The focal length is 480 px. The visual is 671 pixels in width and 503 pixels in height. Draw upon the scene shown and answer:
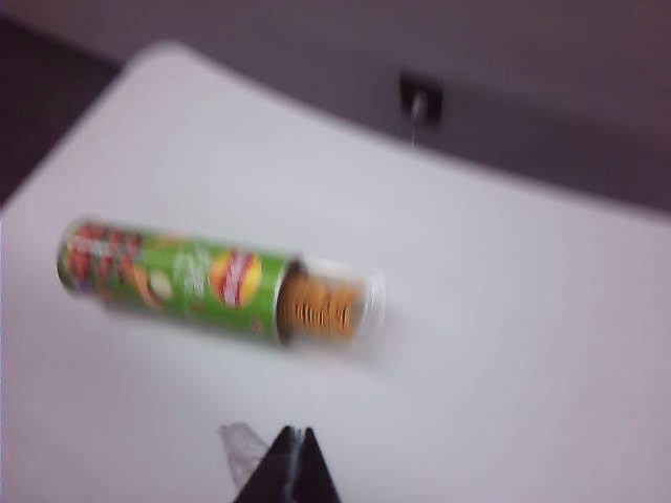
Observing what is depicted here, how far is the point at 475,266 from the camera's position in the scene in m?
0.414

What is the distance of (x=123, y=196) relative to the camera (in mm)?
521

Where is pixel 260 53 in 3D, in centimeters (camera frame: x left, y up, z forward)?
(18.4, 44.5, 108.5)

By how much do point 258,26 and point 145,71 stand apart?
1.534 ft

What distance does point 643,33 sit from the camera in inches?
23.80

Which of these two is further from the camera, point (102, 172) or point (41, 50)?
point (41, 50)

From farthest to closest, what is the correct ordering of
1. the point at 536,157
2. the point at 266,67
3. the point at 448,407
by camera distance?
1. the point at 266,67
2. the point at 536,157
3. the point at 448,407

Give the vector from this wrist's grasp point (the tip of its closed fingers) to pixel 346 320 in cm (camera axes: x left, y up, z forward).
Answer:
(-1.3, -1.6, 26.5)

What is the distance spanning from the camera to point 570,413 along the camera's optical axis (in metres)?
0.349

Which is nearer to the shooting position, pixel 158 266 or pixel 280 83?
pixel 158 266

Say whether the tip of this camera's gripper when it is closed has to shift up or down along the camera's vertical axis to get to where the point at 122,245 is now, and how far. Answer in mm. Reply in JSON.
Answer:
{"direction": "up", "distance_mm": 41}

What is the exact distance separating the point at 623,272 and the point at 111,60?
5.103 feet

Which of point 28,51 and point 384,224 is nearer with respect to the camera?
point 384,224

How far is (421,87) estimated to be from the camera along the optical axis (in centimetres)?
89.9

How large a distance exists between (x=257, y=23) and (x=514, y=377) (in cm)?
90.8

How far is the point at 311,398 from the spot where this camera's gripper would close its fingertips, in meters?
0.301

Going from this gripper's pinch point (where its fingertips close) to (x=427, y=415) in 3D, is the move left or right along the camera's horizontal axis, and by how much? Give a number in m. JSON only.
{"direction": "right", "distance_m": 0.074}

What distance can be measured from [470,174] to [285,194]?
18.3 cm

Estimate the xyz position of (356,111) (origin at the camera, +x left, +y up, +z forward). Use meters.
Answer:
(-0.035, 0.310, 1.068)

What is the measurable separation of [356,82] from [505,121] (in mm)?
315

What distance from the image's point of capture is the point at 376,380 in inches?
15.07

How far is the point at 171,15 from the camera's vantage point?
1141 millimetres

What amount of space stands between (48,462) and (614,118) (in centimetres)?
83.2

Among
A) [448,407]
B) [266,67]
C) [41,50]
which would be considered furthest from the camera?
[41,50]

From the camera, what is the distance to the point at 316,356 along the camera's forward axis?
15.75 inches

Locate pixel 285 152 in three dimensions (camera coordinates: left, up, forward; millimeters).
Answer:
(60, 105, 511)

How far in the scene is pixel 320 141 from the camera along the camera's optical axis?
509 millimetres
